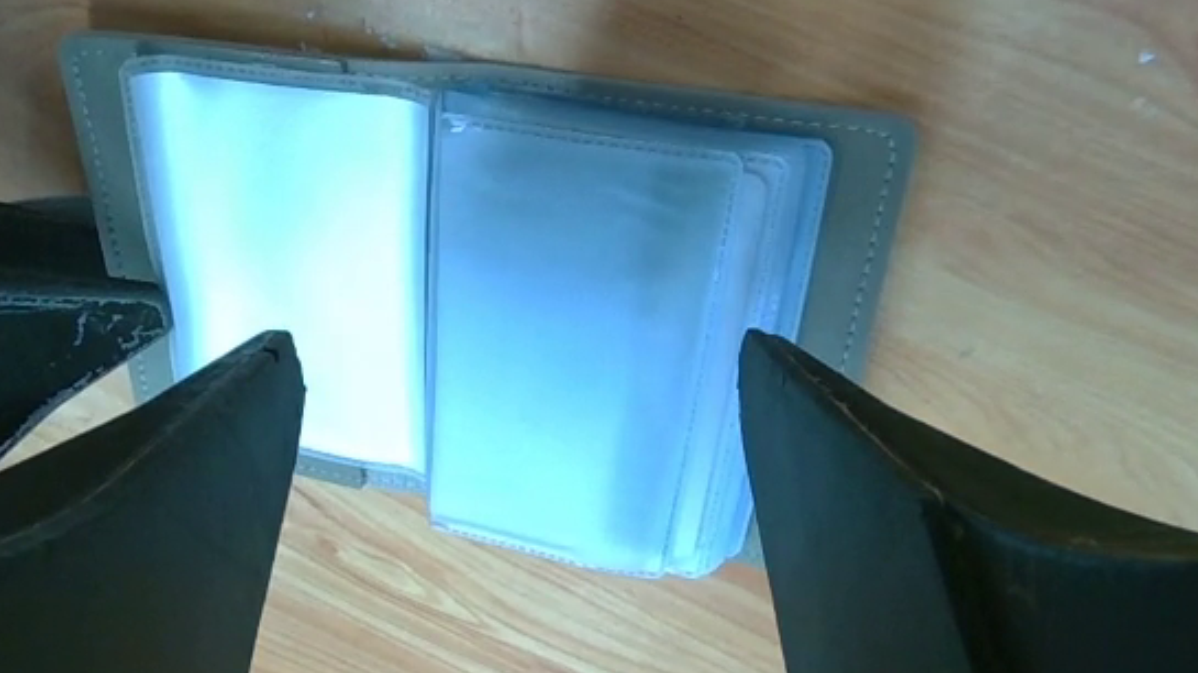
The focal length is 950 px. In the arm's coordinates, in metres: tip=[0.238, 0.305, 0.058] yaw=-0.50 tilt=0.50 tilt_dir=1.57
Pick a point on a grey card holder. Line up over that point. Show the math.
Grey card holder: pixel (867, 137)
Where the gripper would land: (523, 280)
Error right in the image ≈ 0.057 m
Error up in the image ≈ 0.027 m
Image right, in the arm's axes = (cos(yaw), sin(yaw)) = (cos(-0.50), sin(-0.50)) = (0.878, -0.479)
Image up, in the arm's axes = (-sin(yaw), cos(yaw)) = (0.479, 0.878)
Move = error right × image right + error up × image up = 0.057 × (0.878, -0.479) + 0.027 × (0.479, 0.878) = (0.063, -0.004) m
Target = tip + move = (0.238, 0.305) + (0.063, -0.004) = (0.301, 0.301) m
Distance to move = √(0.063² + (-0.004)²) = 0.063 m
Lined up before moving (within 0.02 m)? 0.063 ≥ 0.02, so no
